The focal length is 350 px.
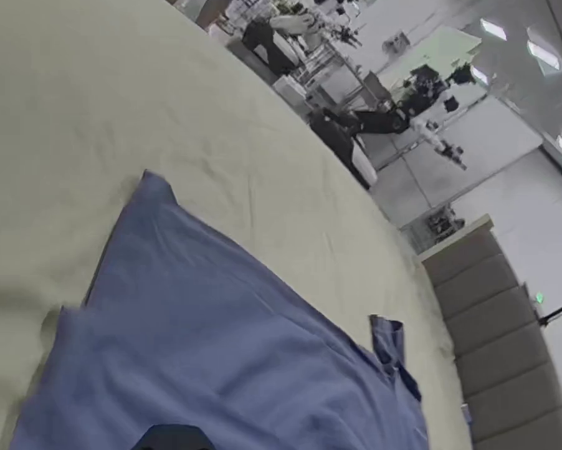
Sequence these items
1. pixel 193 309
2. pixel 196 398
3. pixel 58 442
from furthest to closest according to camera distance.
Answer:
1. pixel 193 309
2. pixel 196 398
3. pixel 58 442

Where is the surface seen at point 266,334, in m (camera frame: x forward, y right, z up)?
(0.316, -0.011, -0.100)

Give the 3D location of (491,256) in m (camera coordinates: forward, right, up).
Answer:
(1.322, 0.875, -0.094)

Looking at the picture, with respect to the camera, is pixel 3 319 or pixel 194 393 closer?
pixel 3 319

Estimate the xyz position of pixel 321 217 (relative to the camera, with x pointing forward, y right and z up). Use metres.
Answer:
(0.656, 0.075, 0.015)

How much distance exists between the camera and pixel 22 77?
243 mm

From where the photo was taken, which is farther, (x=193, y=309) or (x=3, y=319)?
(x=193, y=309)

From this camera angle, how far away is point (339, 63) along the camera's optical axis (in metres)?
3.918

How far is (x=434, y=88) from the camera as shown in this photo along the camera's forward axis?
8.362 ft

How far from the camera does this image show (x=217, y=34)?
3.169 meters

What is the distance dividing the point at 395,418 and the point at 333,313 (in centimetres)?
19.1

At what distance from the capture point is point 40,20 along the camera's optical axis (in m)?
0.316

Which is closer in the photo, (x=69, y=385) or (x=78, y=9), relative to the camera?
(x=69, y=385)

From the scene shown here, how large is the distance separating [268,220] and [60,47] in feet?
1.083

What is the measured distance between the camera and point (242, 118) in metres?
0.619

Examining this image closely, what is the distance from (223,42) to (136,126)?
3.239 meters

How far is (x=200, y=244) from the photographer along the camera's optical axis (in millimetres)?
308

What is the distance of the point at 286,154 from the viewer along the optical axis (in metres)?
0.698

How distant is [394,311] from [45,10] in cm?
81.6

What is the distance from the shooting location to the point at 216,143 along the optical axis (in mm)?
469

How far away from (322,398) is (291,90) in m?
3.400

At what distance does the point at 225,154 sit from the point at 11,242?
13.12 inches

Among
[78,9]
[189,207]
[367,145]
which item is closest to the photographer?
[189,207]
